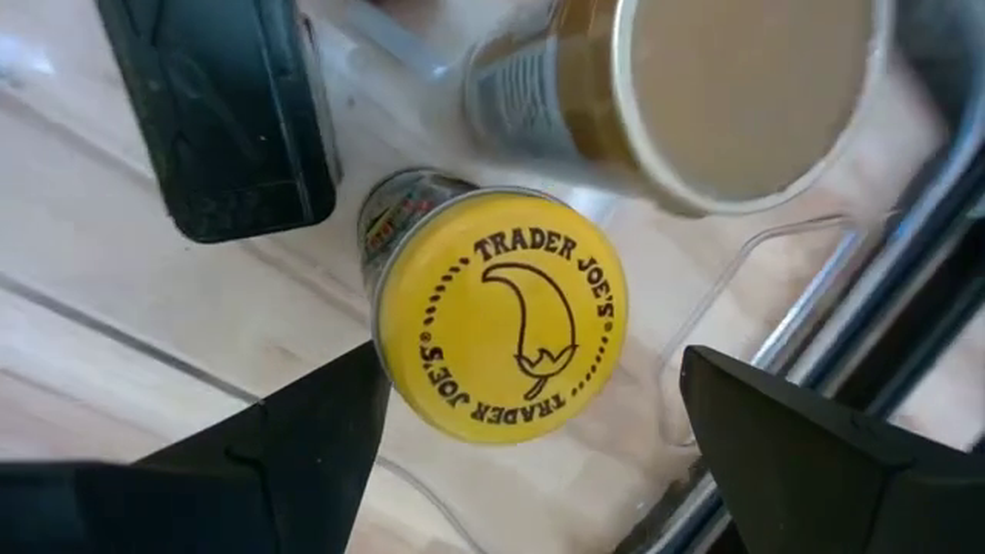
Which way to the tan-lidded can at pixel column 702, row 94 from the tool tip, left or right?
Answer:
right
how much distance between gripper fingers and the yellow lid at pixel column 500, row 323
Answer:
approximately 2 centimeters
